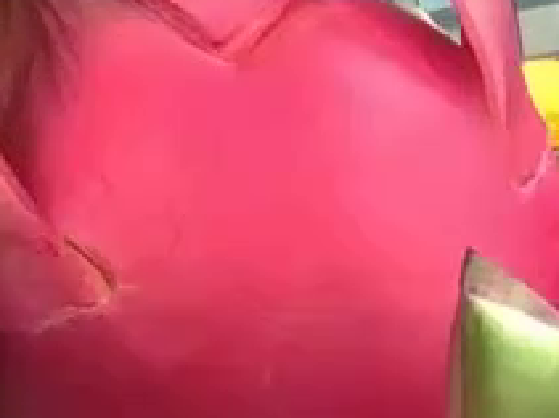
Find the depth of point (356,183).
87 mm
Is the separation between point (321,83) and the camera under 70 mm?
no
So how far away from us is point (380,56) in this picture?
93 mm
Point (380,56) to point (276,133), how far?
15 mm
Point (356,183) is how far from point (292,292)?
12 mm
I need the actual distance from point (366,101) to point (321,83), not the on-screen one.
5 mm
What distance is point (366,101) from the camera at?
90 mm
